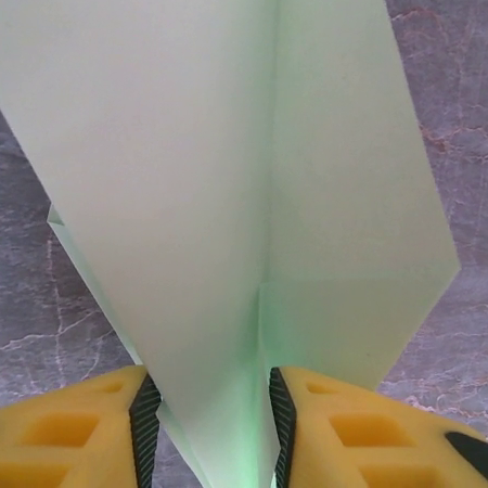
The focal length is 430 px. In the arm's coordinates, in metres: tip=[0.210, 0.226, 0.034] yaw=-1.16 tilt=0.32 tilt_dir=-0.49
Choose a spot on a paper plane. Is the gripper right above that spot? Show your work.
Paper plane: at (189, 163)
Where the gripper would land: (211, 371)
Gap right in the picture ≈ -0.003 m
Gap up in the picture ≈ 0.047 m
Picture right, in the arm's axes = (cos(yaw), sin(yaw)) = (cos(-1.16), sin(-1.16)) = (0.399, -0.917)
Picture up, in the arm's axes = (-sin(yaw), cos(yaw)) = (0.917, 0.399)
Move = gap right * picture right + gap up * picture up = -0.003 * (0.399, -0.917) + 0.047 * (0.917, 0.399) = (0.042, 0.022) m
New position = tip + move = (0.210, 0.226) + (0.042, 0.022) = (0.252, 0.248) m
Distance to move = sqrt(0.042^2 + 0.022^2) = 0.047 m
Lined up (within 0.02 m)? 0.047 >= 0.02, so no
